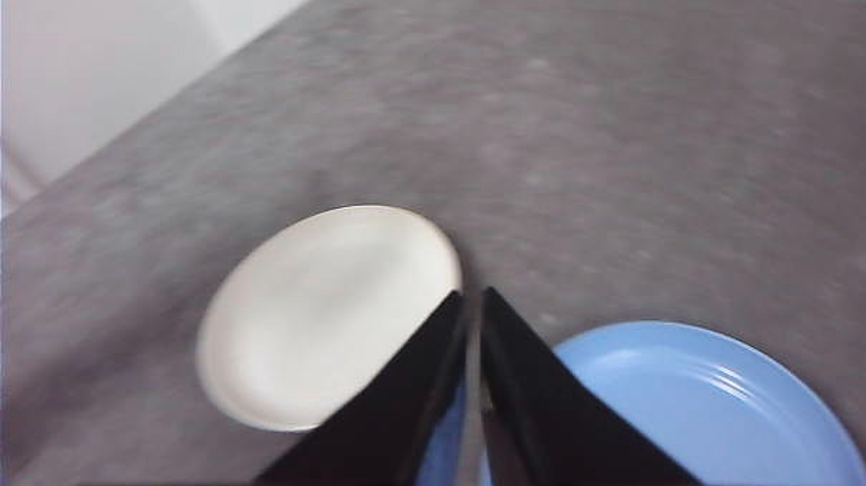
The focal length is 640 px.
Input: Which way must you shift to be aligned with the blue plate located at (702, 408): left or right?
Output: right
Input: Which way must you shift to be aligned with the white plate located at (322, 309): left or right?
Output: left
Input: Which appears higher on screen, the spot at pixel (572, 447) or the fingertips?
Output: the fingertips
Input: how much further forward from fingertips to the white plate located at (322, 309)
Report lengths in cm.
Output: 32.9 cm
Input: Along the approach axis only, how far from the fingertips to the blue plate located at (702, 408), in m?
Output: 0.206 m
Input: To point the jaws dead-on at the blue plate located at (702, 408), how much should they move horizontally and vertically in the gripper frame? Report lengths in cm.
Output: 14.0 cm right / 21.2 cm down
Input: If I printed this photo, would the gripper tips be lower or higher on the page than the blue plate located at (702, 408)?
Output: higher
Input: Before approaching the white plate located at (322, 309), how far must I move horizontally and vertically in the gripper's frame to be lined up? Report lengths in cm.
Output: 11.6 cm left / 22.6 cm down
